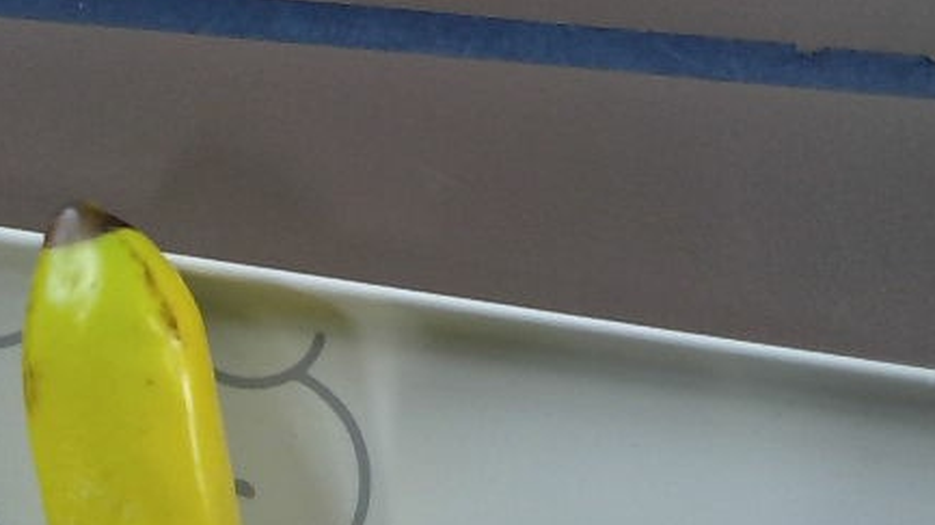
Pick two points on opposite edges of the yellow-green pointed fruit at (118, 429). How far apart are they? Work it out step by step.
Physical span: about 3.2 cm
Edges: (33, 446), (220, 410)
Span in the image = sqrt((220 - 33)^2 + (446 - 410)^2) = 190 px
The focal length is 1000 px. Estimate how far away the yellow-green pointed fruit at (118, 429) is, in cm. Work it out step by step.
Distance = focal length * physical span / span in the image = 1000 * 3.2 / 190 = 16.8 cm
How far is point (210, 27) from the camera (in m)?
0.219
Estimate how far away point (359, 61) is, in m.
0.220
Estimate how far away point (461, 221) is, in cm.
21.5
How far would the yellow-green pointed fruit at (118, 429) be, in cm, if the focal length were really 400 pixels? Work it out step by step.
Distance = focal length * physical span / span in the image = 400 * 3.2 / 190 = 6.7 cm
